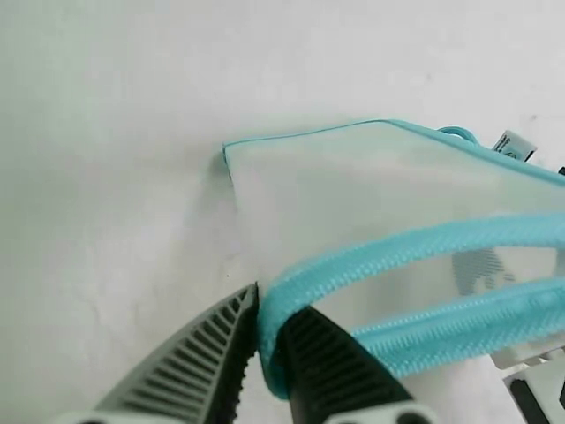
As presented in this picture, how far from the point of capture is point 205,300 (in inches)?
10.76

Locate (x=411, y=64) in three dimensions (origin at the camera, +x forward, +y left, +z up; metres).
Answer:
(0.269, -0.092, 0.095)

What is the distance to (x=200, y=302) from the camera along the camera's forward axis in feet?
0.896

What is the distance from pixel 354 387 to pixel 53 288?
24.2 centimetres

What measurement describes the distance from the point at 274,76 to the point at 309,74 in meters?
0.023

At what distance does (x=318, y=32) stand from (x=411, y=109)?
8.1cm

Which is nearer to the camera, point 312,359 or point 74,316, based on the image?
point 312,359

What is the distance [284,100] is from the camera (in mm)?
265

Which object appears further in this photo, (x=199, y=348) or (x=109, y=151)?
(x=109, y=151)

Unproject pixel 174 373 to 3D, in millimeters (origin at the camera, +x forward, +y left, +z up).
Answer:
(90, 22, -37)

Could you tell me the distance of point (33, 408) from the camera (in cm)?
27.2

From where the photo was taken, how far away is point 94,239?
26.5cm

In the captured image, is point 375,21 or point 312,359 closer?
point 312,359

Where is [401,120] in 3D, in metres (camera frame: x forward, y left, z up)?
(0.263, -0.084, 0.056)

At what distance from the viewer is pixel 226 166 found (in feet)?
0.872

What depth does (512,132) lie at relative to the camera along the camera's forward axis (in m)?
0.273

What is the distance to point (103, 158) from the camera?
0.261 meters

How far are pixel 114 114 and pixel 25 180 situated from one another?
0.233ft

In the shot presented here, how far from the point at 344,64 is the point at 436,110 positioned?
7.0cm

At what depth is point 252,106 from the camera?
26.4 centimetres

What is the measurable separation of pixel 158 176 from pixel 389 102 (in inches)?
6.36
